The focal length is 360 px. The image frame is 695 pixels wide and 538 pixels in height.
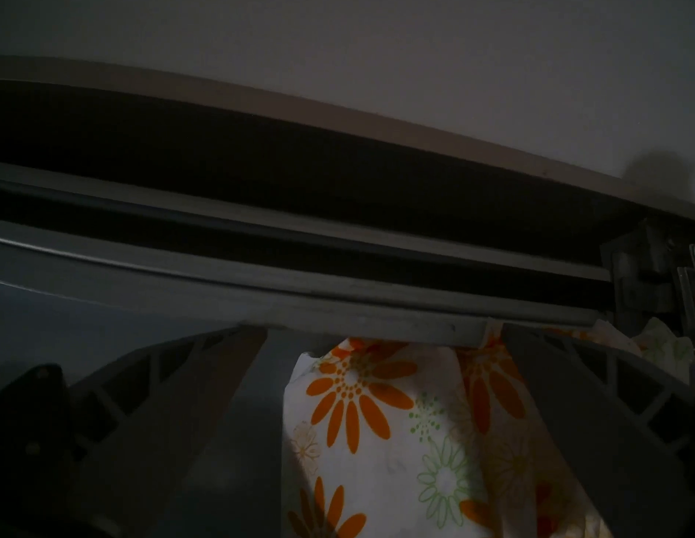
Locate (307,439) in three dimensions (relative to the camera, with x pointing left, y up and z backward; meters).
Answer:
(0.017, -0.073, -0.156)

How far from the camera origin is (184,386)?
8.3 centimetres

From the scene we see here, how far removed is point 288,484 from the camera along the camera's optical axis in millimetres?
158

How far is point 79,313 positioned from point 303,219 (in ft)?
0.452

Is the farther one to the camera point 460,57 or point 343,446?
point 460,57

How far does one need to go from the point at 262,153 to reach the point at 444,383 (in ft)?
0.326

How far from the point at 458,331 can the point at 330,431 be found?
6.5 cm

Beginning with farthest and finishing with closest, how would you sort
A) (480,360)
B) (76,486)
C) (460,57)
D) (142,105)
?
(460,57) → (480,360) → (142,105) → (76,486)

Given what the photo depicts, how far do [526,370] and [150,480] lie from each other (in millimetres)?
95

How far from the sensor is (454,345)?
128 mm

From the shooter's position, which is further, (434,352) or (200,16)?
(200,16)

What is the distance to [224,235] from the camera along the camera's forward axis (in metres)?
0.127

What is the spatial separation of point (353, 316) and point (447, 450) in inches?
2.07

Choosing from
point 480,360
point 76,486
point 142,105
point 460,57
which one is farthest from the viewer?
point 460,57

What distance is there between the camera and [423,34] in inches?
8.59

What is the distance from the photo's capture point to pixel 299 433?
162 mm

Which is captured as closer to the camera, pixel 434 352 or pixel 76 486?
pixel 76 486

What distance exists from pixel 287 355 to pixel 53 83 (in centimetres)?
15.4

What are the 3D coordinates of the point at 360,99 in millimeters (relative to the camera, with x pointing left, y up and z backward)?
(-6, 94, -190)

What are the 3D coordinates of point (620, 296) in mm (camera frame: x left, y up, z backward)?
(-126, -15, -149)

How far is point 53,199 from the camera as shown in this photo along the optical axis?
11.7cm

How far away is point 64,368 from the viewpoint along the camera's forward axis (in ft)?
0.554

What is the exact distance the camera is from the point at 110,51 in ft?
0.555
